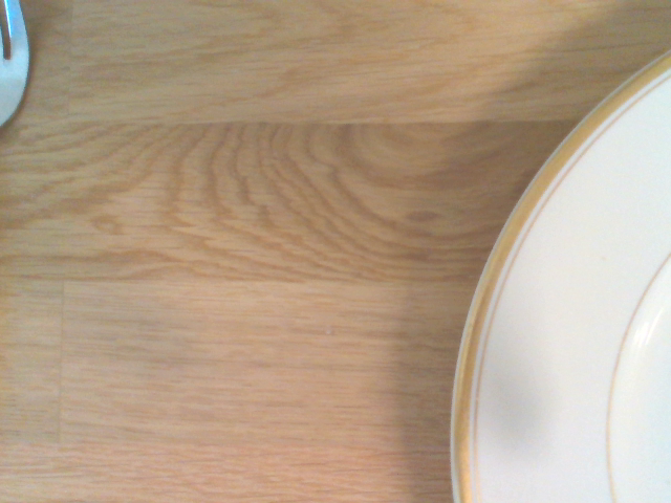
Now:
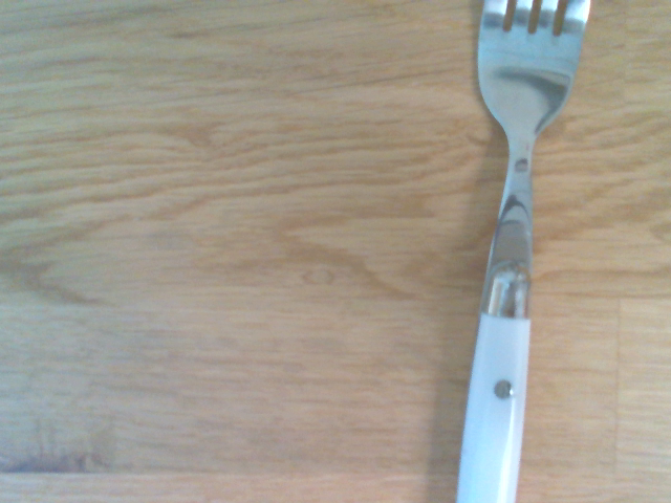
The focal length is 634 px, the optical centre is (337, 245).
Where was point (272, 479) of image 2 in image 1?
out of view
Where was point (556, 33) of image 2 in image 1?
[7, 56]
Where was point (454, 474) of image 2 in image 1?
out of view
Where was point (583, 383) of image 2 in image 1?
[31, 357]
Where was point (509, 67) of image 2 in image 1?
out of view
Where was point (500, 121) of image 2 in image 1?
out of view
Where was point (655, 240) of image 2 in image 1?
[94, 229]
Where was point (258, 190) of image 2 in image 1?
out of view
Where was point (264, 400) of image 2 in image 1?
out of view
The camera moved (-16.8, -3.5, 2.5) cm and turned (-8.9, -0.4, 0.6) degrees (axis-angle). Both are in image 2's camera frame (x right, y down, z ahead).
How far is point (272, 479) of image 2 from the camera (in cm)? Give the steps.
In image 1: out of view, so can't triangulate
Depth ≈ 19.1 cm
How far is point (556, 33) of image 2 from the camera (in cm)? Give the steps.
In image 1: (7, 56)
Lens distortion: small
Corrected for the turn = (7, 56) rotated by (8.9, 0.4, -0.6) degrees = (-10, -53)
Disparity in x = -10 - 556 = -566 px
Pixels from centre = -10 - 337 = -347 px
Depth = (focal length * move right - pixels from centre * move ahead) / disparity = (634 * (-16.8) - (-347) * 2.5) / (-566) = (-10651.2 - (-867.5)) / (-566) = -9783.7 / (-566) = 17.3 cm
